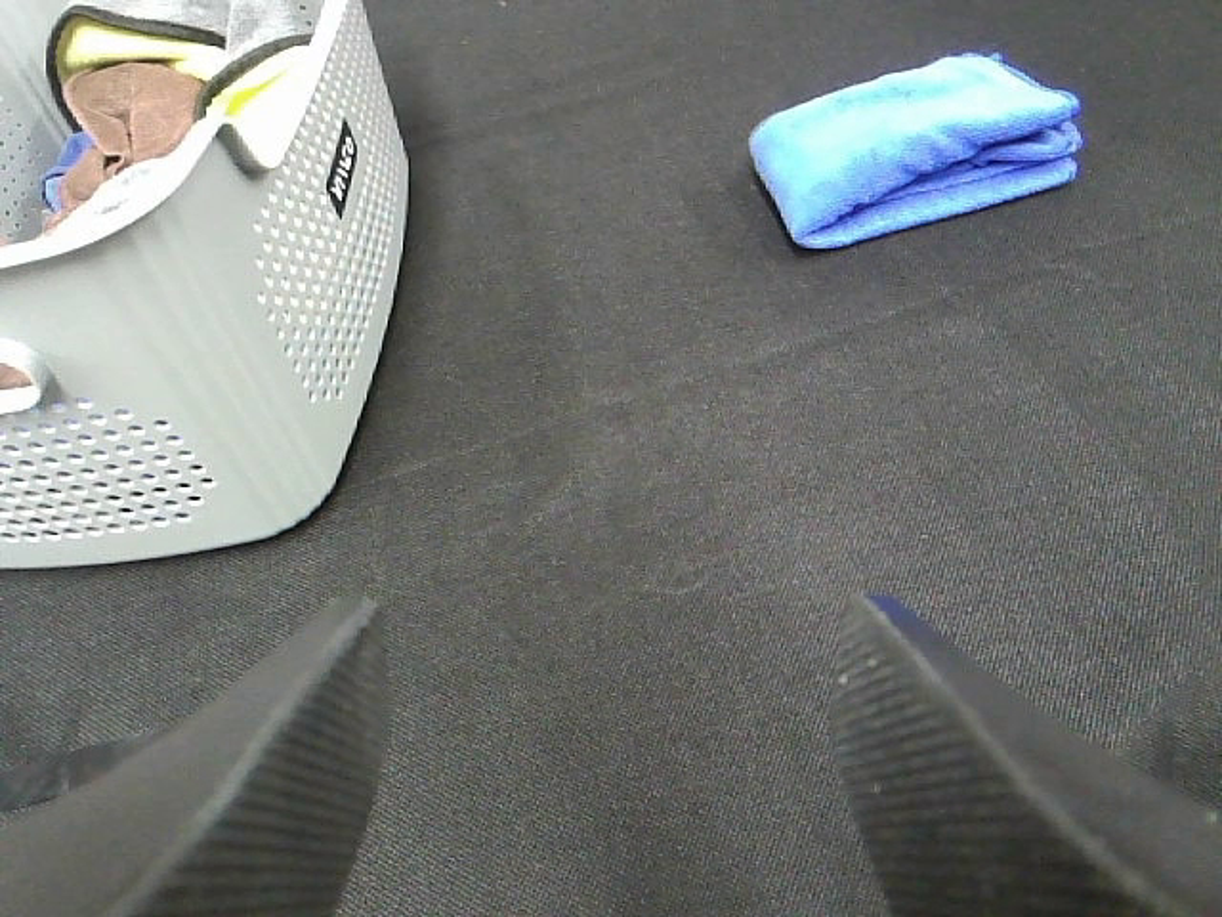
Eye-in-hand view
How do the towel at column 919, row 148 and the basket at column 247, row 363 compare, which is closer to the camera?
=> the basket
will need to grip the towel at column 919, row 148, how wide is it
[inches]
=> ~3.4 inches
